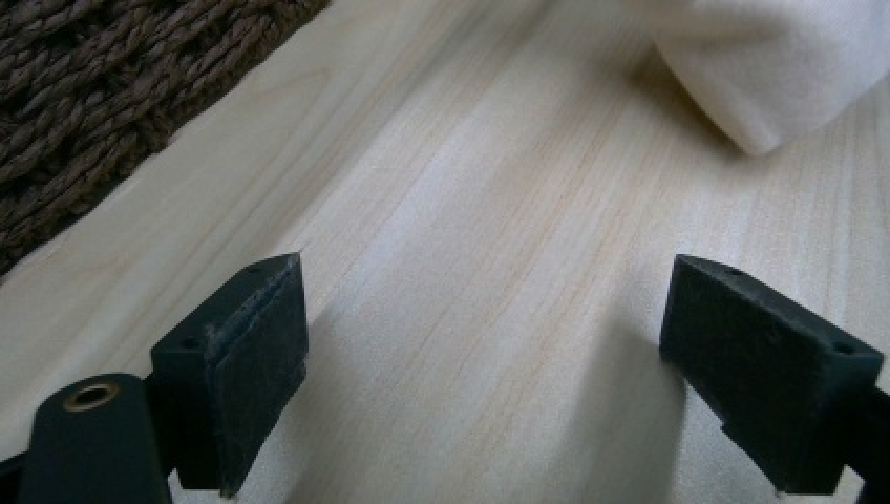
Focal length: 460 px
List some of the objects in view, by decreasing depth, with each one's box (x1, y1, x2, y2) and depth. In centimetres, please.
1. white cloth: [626, 0, 890, 153], 11.2 cm
2. brown woven basket: [0, 0, 327, 275], 10.6 cm

